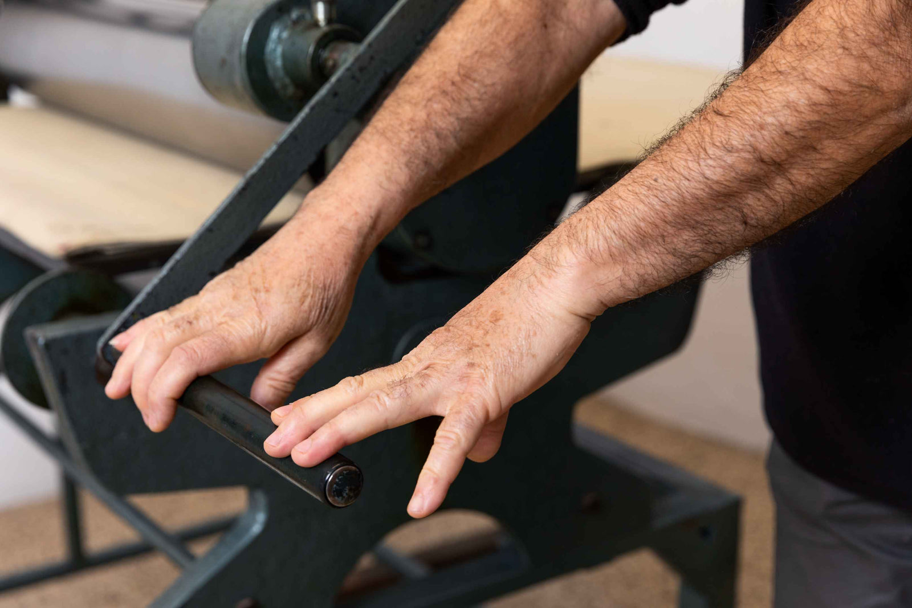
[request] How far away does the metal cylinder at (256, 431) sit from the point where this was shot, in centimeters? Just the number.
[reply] 82.6
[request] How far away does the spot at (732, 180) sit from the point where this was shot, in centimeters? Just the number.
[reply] 80.9
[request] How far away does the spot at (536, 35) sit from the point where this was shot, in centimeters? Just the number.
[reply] 107.8
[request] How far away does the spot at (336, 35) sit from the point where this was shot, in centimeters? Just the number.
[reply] 110.0
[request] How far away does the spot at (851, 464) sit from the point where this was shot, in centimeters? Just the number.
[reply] 117.4
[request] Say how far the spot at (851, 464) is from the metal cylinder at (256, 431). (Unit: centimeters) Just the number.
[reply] 54.3
